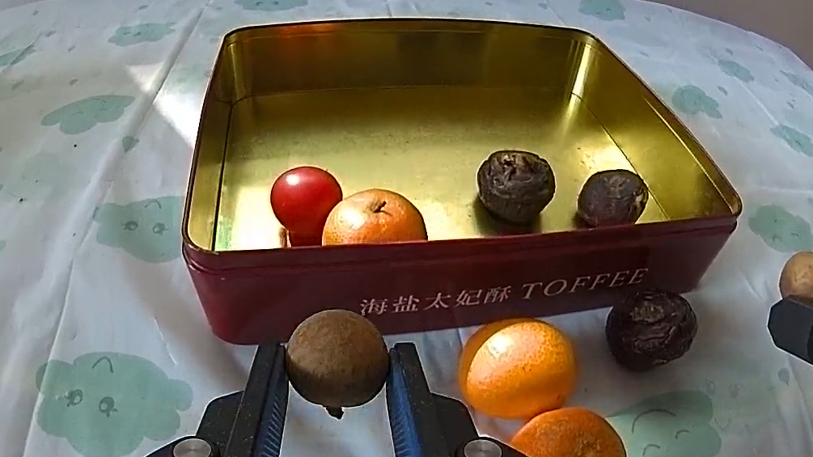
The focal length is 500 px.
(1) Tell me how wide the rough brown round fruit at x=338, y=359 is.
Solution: Best guess: 25 mm.
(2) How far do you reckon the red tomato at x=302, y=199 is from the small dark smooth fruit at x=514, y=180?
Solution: About 98 mm, straight-line.
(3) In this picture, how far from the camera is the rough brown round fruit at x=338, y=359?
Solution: It's roughly 110 mm from the lens.
